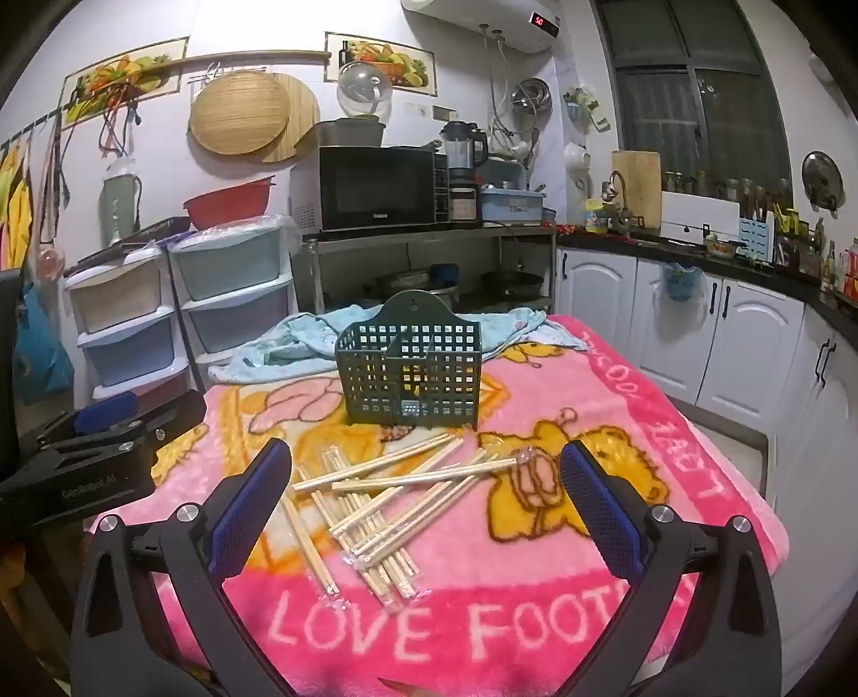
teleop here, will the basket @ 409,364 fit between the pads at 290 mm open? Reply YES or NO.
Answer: YES.
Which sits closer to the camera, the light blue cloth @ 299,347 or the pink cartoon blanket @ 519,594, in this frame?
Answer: pink cartoon blanket
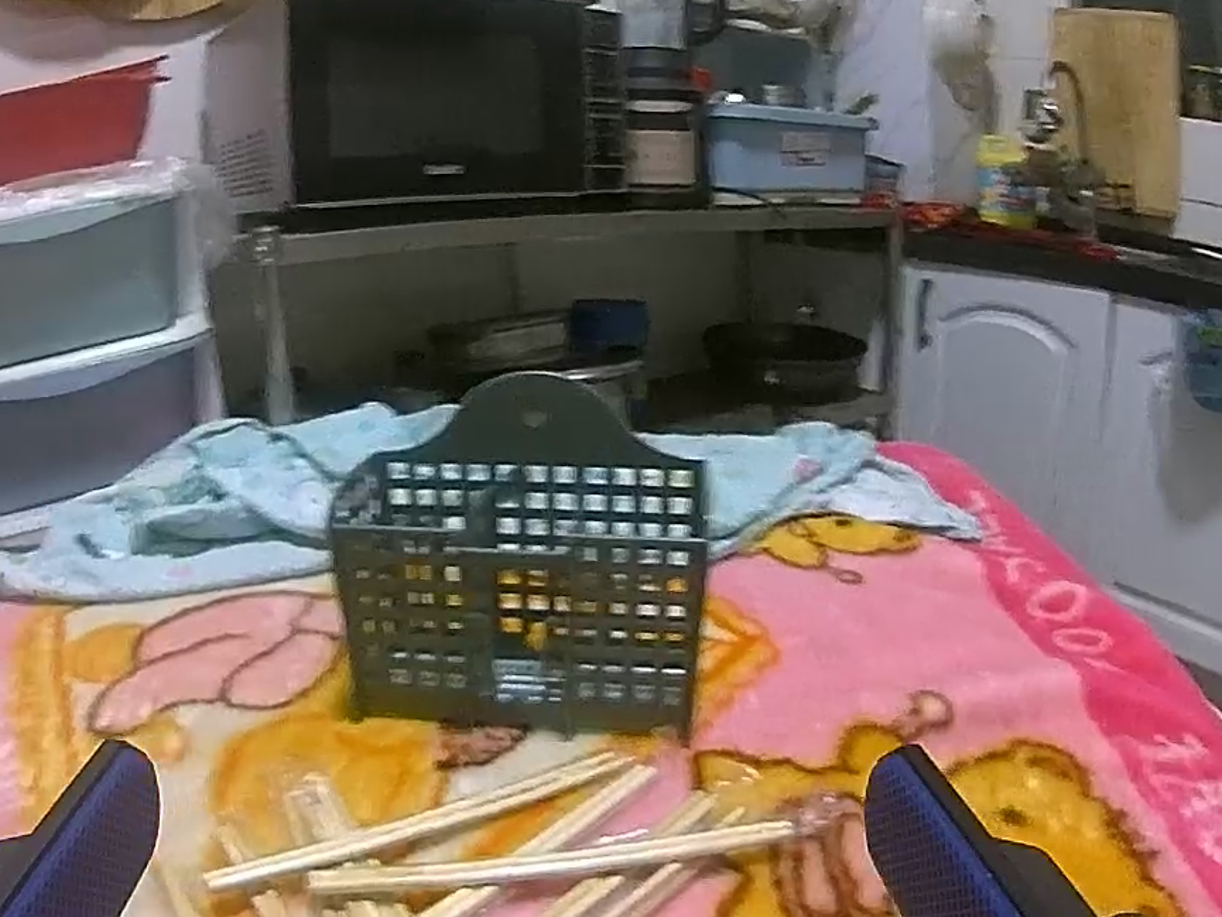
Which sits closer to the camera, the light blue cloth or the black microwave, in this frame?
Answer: light blue cloth
